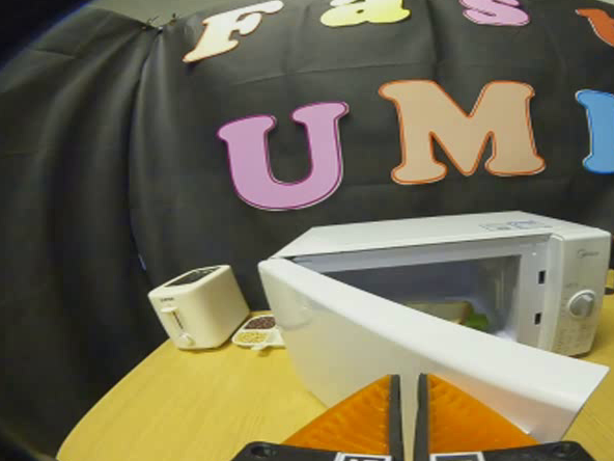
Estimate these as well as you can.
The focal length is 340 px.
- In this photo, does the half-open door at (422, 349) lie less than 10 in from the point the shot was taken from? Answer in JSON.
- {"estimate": true}
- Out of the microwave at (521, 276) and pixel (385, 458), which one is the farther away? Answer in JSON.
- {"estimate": "microwave at (521, 276)"}
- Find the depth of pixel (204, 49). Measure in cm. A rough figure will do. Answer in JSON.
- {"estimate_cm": 72}
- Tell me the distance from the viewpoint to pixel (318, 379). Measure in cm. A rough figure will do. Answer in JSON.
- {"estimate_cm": 31}
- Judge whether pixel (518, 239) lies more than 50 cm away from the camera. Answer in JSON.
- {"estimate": false}
